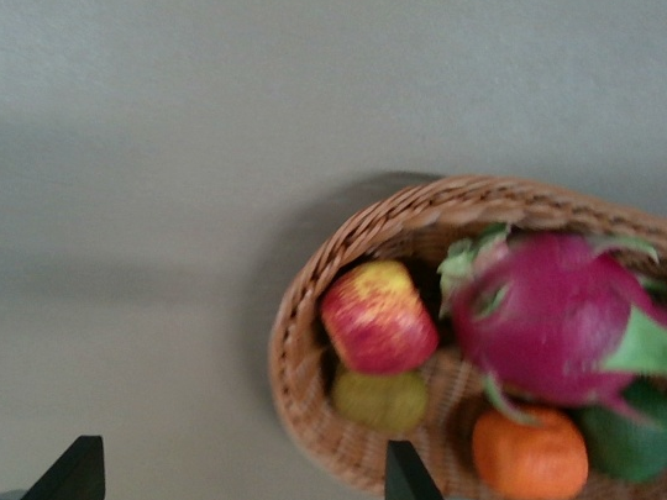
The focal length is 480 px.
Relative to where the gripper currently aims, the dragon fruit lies 16.3 cm to the right and 3.3 cm up.
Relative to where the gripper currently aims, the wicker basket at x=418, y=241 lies 10.9 cm to the right and 7.9 cm up.
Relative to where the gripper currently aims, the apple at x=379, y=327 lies 7.1 cm to the right and 2.8 cm up.
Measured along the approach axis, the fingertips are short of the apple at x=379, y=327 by 11.8 cm.
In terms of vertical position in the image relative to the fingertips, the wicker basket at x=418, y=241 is further up.
